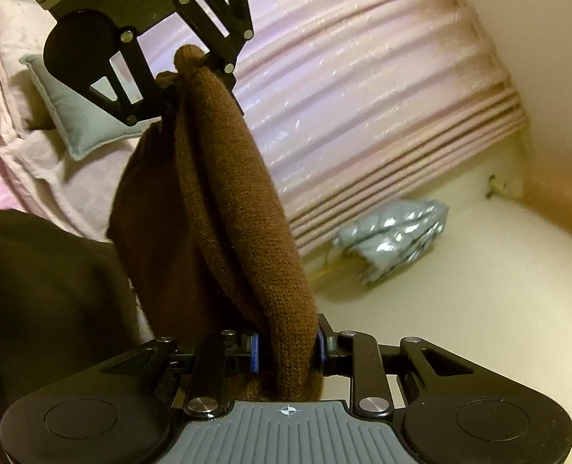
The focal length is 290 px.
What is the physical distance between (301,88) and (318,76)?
0.377 ft

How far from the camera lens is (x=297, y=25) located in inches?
46.80

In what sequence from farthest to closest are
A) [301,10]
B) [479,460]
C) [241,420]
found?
1. [301,10]
2. [241,420]
3. [479,460]

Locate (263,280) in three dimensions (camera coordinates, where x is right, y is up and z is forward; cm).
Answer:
(-0.8, -1.8, 10.4)

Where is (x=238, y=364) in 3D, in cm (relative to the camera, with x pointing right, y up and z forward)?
(-1.6, -4.5, 8.8)

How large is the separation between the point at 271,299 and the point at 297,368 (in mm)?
29

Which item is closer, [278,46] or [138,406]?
[138,406]

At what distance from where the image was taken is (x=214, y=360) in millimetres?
75

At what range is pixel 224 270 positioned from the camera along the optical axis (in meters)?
0.108

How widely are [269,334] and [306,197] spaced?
1.497m

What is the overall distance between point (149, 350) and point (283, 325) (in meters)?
0.049

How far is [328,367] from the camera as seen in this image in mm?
91

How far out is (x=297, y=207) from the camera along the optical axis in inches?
63.29

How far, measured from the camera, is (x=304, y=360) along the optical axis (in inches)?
3.99

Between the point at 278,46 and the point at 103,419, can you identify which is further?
the point at 278,46

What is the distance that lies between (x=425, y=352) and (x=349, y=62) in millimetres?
1549

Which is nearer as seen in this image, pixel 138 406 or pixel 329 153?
pixel 138 406

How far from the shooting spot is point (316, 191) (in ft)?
5.123

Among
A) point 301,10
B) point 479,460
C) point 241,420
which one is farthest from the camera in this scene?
point 301,10

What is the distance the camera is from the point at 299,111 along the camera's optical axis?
139.8 centimetres

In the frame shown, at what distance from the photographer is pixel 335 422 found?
0.163 feet

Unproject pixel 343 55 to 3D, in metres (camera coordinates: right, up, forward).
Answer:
(0.294, 0.925, 1.271)

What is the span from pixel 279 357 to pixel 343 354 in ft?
0.082
